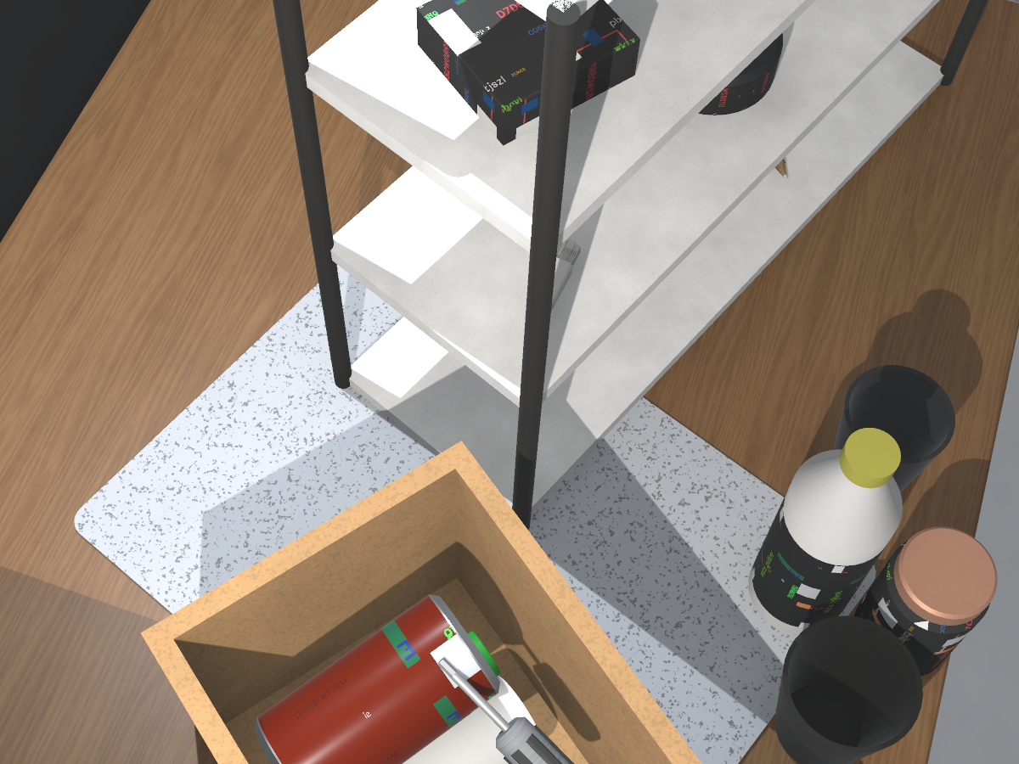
the bottle at pixel (828, 532) depth (mm) = 823
the cup at pixel (846, 692) depth (mm) = 927
the can at pixel (381, 694) depth (mm) = 774
the box at pixel (511, 57) depth (mm) = 712
